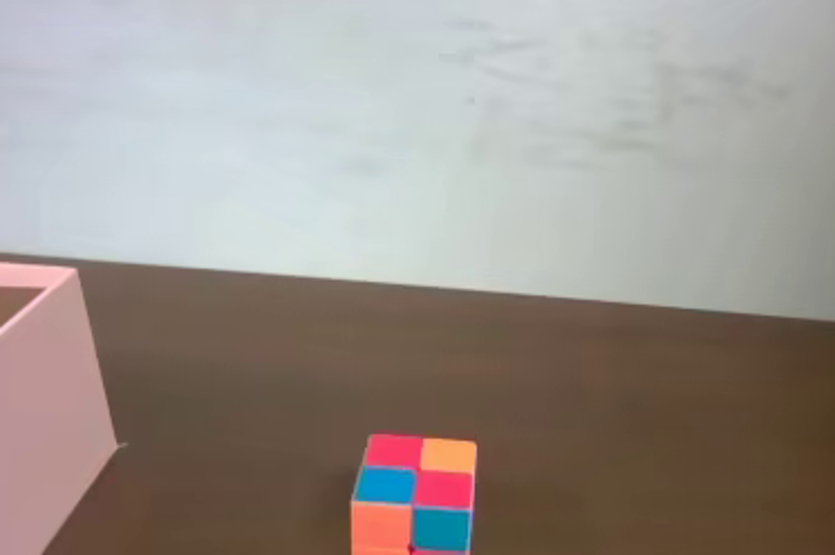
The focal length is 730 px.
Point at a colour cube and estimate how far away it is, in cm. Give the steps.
Position in the image: (413, 500)
Edge pixels: (351, 509), (470, 516)
Apparent size = √((470 − 351)² + (516 − 509)²) = 119 px
Actual size ≈ 5.0 cm
Depth = focal length × actual size / apparent size = 730 × 5.0 / 119 = 30.7 cm
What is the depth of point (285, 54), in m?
0.533
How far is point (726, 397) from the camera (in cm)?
51.1
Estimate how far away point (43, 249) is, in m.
0.607
